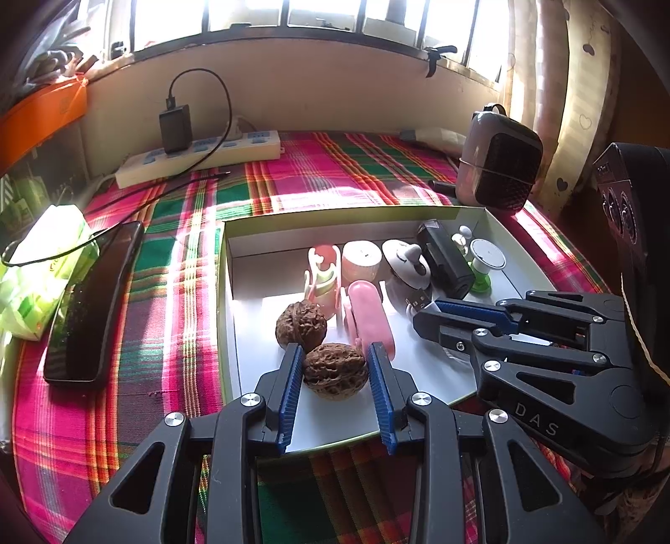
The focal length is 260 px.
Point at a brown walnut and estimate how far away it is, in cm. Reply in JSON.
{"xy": [333, 369], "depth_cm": 11.0}
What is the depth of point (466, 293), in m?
0.18
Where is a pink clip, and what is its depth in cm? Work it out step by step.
Position in the image: (366, 322)
Edges: (346, 328), (386, 317)
Size in the image = sqrt((386 - 346)^2 + (328 - 317)^2) = 41 px
True size: about 2.2 cm
Depth = focal length * true size / size in the image = 260 * 2.2 / 41 = 14.0 cm
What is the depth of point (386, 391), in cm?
8.4
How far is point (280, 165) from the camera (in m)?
0.31
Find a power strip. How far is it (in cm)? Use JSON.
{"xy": [254, 146], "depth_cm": 30.0}
